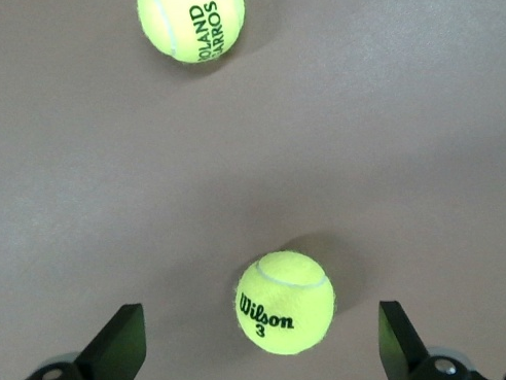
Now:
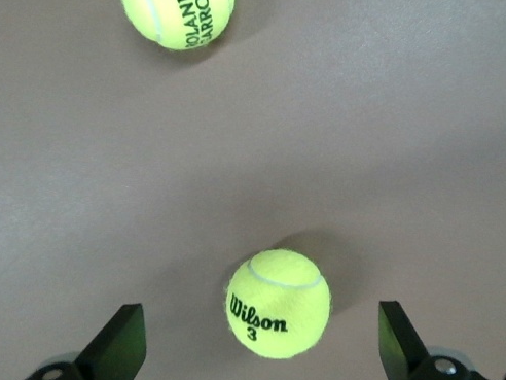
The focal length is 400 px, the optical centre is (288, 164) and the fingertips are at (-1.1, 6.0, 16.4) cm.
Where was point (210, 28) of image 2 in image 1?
[221, 43]
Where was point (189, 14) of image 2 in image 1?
[202, 31]
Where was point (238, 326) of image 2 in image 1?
[247, 324]
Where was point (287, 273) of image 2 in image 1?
[293, 273]
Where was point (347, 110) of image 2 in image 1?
[350, 118]
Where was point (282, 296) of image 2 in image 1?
[288, 294]
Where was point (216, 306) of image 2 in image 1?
[226, 304]
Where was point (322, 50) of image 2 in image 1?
[326, 62]
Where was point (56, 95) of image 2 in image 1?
[75, 104]
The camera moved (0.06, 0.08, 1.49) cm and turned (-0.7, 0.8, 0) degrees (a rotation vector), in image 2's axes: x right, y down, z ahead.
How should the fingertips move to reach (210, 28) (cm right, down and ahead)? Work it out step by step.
Same point in image 1: (221, 43)
Lens distortion: small
Corrected for the turn = (221, 43) rotated by (0.7, -0.8, 0) degrees = (215, 37)
Shift in y = 37 - 28 = 9 px, too small to triangulate
Depth by eye ≈ 23.6 cm
Right of the camera = (x - centre x) · depth / focal length = (210 - 288) · 23.6 / 400 = -4.6 cm
Down from the camera = (y - centre y) · depth / focal length = (28 - 164) · 23.6 / 400 = -8.0 cm
Offset = (right, down, depth) - fingertips = (-4.6, -8.0, 23.6) - (-1.1, 6.0, 16.4) = (-3.5, -14.0, 7.2) cm
Between the fingers? no
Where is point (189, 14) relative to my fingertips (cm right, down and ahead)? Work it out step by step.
Same point in image 1: (202, 31)
Lens distortion: small
Corrected for the turn = (202, 31) rotated by (0.7, -0.8, 0) degrees = (196, 25)
Shift in y = 25 - 14 = 11 px
Pixels from centre = 25 - 164 = -139 px
Depth = (focal length · move down - pixels from centre · move ahead) / shift = (400 · 0.08 - (-139) · 1.49) / 11 = (32 - (-207.11)) / 11 = 239.11 / 11 = 21.7 cm
Right of the camera = (x - centre x) · depth / focal length = (189 - 288) · 21.7 / 400 = -5.4 cm
Down from the camera = (y - centre y) · depth / focal length = (14 - 164) · 21.7 / 400 = -8.1 cm
Offset = (right, down, depth) - fingertips = (-5.4, -8.1, 21.7) - (-1.1, 6.0, 16.4) = (-4.3, -14.1, 5.3) cm
Between the fingers? no
